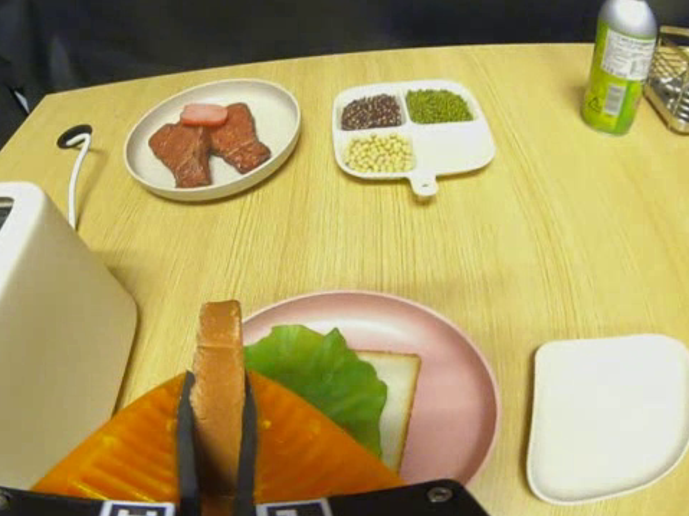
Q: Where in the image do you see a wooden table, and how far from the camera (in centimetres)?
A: (581, 224), 37.6 cm
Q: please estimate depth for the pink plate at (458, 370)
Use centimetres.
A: Approximately 29.5 cm
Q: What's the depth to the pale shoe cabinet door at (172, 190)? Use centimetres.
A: Not visible
